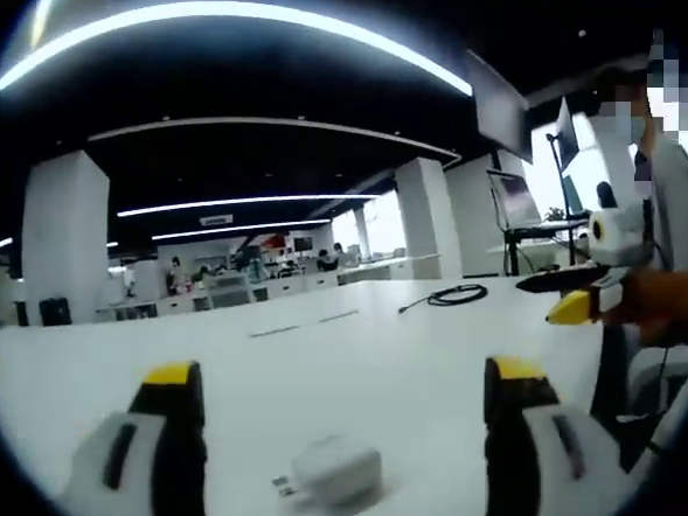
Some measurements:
How far is the white table near (346, 357) to the point at (326, 42)?
[A] 0.63 metres
[B] 1.27 metres
[C] 5.22 metres
[D] 2.58 metres
D
Who is nearer to the camera, the point at (315, 125) or the white table near (346, 357)?
[A] the white table near (346, 357)
[B] the point at (315, 125)
A
depth from camera for the point at (306, 82)
[A] 13.17 metres
[B] 2.22 metres
[C] 4.02 metres
[D] 7.27 metres
B
